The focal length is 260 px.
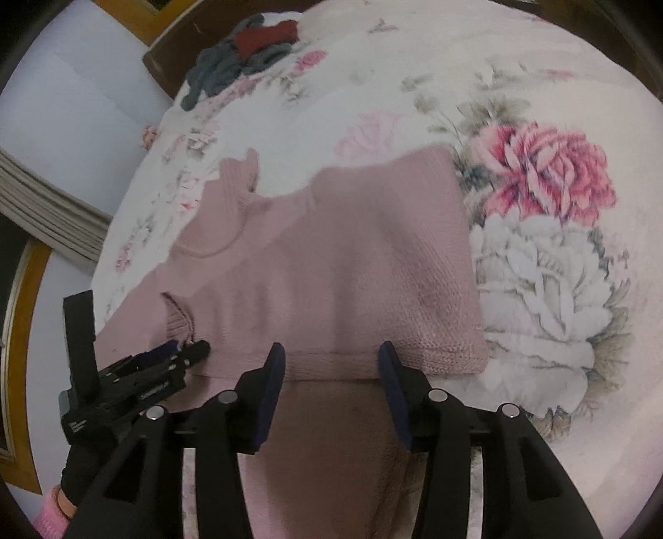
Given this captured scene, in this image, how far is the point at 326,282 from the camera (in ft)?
0.588

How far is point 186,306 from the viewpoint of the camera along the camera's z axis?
0.919ft

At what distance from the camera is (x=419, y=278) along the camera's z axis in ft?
0.422

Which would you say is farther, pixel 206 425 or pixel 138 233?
pixel 138 233

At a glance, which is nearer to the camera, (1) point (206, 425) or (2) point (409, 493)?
(1) point (206, 425)

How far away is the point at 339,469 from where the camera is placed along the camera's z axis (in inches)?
4.75

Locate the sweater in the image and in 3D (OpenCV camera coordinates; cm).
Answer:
[352, 257], at (1.4, -1.6, 16.5)

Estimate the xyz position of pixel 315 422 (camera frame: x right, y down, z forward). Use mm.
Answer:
(-10, 89, 144)

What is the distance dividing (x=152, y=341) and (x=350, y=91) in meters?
0.442

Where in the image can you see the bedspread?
(551, 174)

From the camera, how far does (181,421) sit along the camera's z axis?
66 mm

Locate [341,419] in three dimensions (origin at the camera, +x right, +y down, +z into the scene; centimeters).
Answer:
(0.5, 8.1, 13.6)

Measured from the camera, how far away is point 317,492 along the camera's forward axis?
11.9 centimetres

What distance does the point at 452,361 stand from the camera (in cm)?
10.5

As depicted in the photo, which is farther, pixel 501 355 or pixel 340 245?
pixel 340 245

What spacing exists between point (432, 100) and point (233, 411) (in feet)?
0.935

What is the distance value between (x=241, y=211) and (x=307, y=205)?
107 mm

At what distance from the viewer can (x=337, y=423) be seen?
0.444 ft

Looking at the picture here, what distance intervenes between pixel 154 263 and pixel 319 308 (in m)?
0.401
